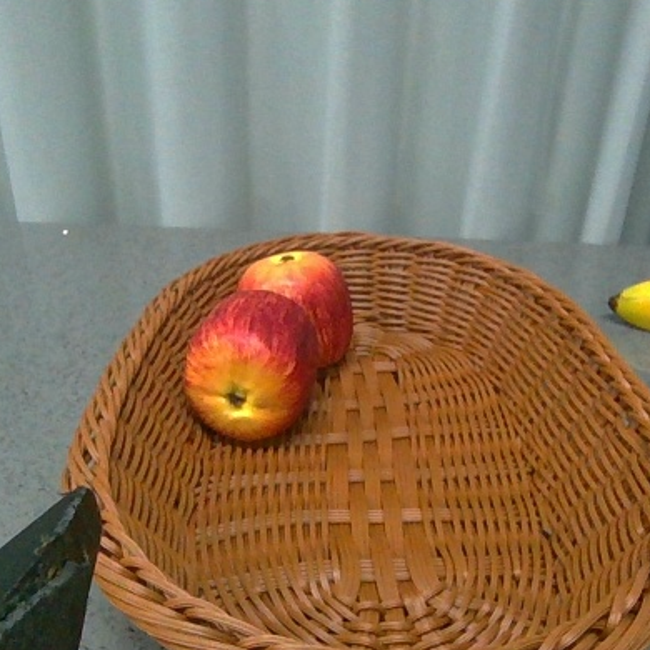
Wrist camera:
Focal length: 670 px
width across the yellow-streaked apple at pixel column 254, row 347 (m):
0.062
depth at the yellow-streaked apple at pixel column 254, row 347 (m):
0.309
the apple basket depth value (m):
0.271
